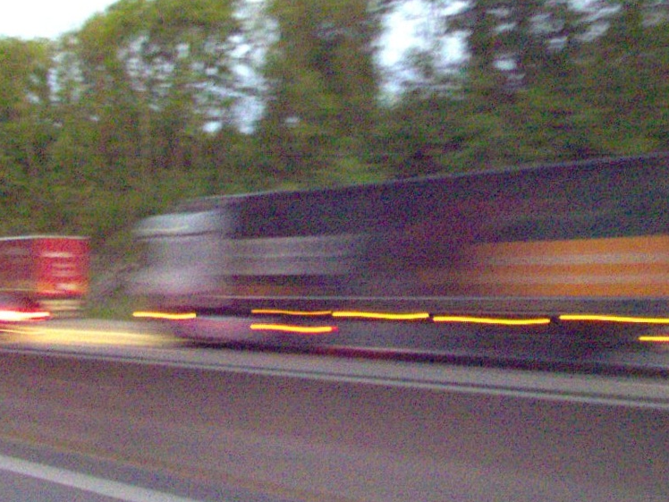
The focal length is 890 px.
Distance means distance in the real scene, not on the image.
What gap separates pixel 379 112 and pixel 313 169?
9.13 m

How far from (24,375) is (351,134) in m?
69.4

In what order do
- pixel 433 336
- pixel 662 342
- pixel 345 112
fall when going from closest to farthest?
pixel 662 342, pixel 433 336, pixel 345 112

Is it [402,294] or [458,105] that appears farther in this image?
[458,105]

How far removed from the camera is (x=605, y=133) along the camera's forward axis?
55.5m

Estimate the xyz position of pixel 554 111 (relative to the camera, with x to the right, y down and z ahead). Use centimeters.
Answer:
(1633, -999, 6596)

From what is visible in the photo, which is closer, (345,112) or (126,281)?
(126,281)

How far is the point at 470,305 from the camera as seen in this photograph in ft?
61.0

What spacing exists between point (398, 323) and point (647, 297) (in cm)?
609

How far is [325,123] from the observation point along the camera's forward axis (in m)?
79.6

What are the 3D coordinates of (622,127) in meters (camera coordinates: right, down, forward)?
(17.60, -7.33, 54.48)

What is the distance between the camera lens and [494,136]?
59890 mm

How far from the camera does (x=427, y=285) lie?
1930cm

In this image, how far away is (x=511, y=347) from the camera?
59.0ft

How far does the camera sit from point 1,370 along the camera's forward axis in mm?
9189

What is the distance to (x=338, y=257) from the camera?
21016mm

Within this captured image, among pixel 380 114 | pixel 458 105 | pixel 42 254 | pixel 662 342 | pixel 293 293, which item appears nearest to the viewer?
pixel 662 342

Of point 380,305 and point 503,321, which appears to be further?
point 380,305

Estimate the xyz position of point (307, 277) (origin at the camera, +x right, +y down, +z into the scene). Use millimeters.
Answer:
(-649, 649, 21741)

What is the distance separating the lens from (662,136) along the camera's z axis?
56942mm

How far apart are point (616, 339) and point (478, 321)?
10.5 feet

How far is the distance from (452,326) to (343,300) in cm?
302

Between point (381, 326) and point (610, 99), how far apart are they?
152 ft
